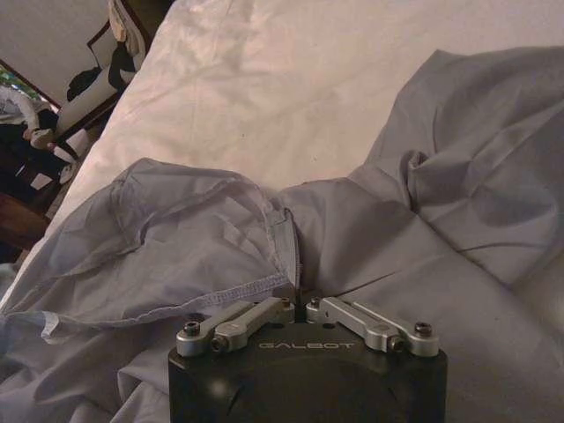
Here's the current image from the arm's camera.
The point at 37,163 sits 10.7 ft from the camera.
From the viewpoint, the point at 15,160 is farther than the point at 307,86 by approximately 9.4 ft.
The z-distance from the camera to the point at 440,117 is 0.7 ft.
